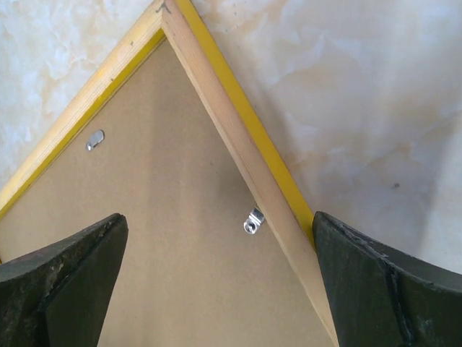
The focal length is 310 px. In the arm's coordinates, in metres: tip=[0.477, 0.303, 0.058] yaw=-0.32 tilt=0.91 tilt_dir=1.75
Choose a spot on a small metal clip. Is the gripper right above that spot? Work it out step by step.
Small metal clip: pixel (96, 137)
Where the gripper would land: (249, 207)
Offset right in the picture ~ -0.126 m
Offset up in the picture ~ 0.039 m
Picture right, in the arm's axes = (cos(yaw), sin(yaw)) = (cos(-0.32), sin(-0.32)) = (0.949, -0.315)
Picture up, in the arm's axes = (-sin(yaw), cos(yaw)) = (0.315, 0.949)
Move = offset right * picture right + offset up * picture up = -0.126 * (0.949, -0.315) + 0.039 * (0.315, 0.949) = (-0.107, 0.077) m
New position = tip + move = (0.477, 0.303) + (-0.107, 0.077) = (0.370, 0.380) m
Length of the move = sqrt((-0.107)**2 + 0.077**2) = 0.132 m
Lined up (within 0.02 m)? 0.132 >= 0.02, so no
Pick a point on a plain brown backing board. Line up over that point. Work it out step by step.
Plain brown backing board: pixel (208, 292)
Where the gripper would land: (249, 207)
Offset right in the picture ~ -0.031 m
Offset up in the picture ~ -0.060 m
Picture right, in the arm's axes = (cos(yaw), sin(yaw)) = (cos(-0.32), sin(-0.32)) = (0.949, -0.315)
Picture up, in the arm's axes = (-sin(yaw), cos(yaw)) = (0.315, 0.949)
Move = offset right * picture right + offset up * picture up = -0.031 * (0.949, -0.315) + (-0.060) * (0.315, 0.949) = (-0.048, -0.047) m
New position = tip + move = (0.477, 0.303) + (-0.048, -0.047) = (0.429, 0.256) m
Length of the move = sqrt((-0.048)**2 + (-0.047)**2) = 0.067 m
Lined up before moving (within 0.02 m)? 0.067 >= 0.02, so no
